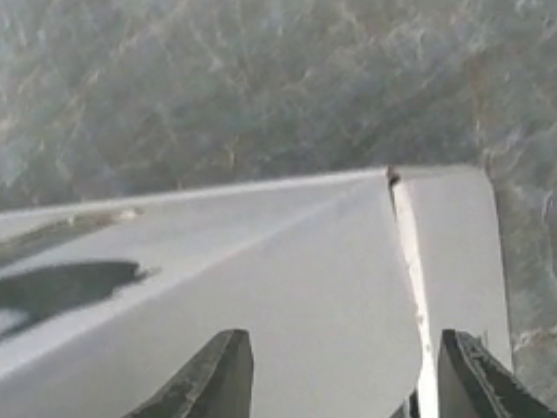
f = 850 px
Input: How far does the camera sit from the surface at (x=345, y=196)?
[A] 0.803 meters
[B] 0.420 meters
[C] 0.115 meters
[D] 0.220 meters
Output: [D] 0.220 meters
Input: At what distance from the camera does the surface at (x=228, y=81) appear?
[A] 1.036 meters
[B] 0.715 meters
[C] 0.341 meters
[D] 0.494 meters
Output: [C] 0.341 meters
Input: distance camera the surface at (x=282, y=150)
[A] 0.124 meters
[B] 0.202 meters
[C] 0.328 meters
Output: [C] 0.328 meters
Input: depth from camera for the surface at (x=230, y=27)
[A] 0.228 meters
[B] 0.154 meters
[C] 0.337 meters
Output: [C] 0.337 meters
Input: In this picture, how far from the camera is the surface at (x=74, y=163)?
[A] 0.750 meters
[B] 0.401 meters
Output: [B] 0.401 meters
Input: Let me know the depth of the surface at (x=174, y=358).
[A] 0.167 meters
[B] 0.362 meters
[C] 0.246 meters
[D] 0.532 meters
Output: [A] 0.167 meters
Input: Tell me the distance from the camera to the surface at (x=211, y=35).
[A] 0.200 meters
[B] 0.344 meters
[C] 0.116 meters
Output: [B] 0.344 meters
